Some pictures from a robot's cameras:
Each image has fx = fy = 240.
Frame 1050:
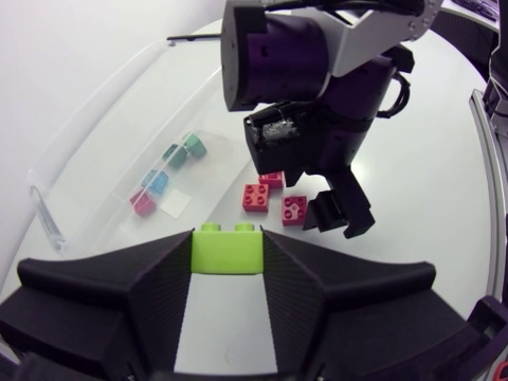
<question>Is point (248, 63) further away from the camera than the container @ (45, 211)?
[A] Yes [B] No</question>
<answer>B</answer>
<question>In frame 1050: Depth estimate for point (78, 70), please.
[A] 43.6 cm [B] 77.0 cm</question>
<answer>A</answer>
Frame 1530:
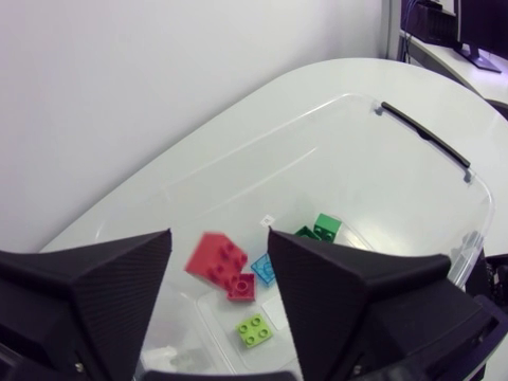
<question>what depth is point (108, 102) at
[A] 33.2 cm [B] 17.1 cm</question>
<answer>A</answer>
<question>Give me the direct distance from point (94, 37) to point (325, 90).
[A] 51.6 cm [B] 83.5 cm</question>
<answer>A</answer>
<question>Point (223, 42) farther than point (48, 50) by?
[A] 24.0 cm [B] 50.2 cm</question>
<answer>A</answer>
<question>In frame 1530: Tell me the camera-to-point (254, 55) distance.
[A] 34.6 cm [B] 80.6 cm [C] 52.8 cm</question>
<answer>C</answer>
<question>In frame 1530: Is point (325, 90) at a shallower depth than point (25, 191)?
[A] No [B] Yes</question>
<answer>A</answer>
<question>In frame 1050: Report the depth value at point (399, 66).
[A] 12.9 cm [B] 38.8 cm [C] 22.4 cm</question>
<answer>A</answer>
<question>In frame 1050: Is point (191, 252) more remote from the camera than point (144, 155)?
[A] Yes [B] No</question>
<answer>B</answer>
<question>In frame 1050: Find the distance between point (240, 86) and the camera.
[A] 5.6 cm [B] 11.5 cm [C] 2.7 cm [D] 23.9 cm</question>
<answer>B</answer>
